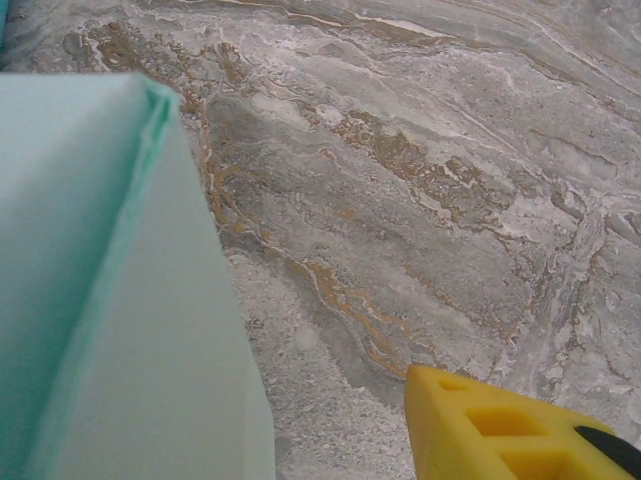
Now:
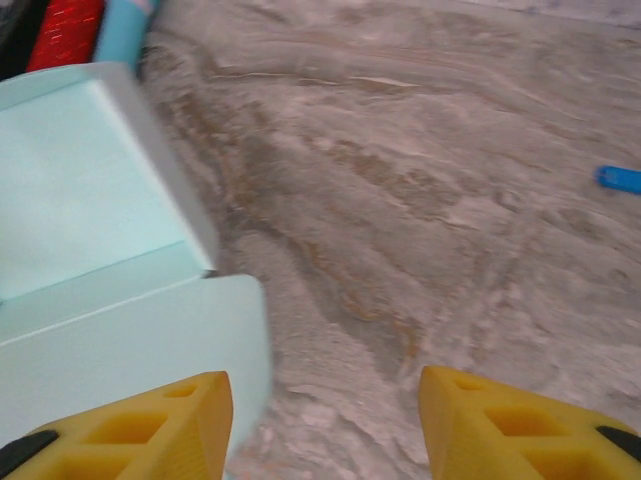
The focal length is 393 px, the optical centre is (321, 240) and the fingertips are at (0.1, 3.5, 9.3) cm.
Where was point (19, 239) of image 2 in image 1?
out of view
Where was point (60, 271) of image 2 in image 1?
out of view
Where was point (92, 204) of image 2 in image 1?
out of view
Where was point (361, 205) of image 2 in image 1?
[387, 209]
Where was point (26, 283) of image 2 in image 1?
out of view
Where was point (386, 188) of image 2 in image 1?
[419, 184]
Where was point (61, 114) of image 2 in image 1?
out of view
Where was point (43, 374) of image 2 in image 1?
out of view
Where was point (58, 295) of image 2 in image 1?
out of view
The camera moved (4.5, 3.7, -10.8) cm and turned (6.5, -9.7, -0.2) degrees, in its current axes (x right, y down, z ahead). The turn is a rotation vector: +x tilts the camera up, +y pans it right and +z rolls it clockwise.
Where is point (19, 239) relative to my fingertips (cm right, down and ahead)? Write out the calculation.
Match in image 1: out of view, so can't triangulate
Estimated depth ~ 22.2 cm
Right of the camera ~ -17.3 cm
Down from the camera ~ -0.1 cm
Offset = (right, down, depth) - fingertips = (-17.3, -0.1, 22.2) - (0.1, 3.5, 9.3) = (-17.4, -3.6, 12.9) cm
If I closed now, would that point be between the fingertips? no
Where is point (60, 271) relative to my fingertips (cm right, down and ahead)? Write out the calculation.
Match in image 1: out of view, so can't triangulate
Estimated depth ~ 23.7 cm
Right of the camera ~ -16.0 cm
Down from the camera ~ 1.9 cm
Offset = (right, down, depth) - fingertips = (-16.0, 1.9, 23.7) - (0.1, 3.5, 9.3) = (-16.1, -1.6, 14.4) cm
If I closed now, would that point be between the fingertips? no
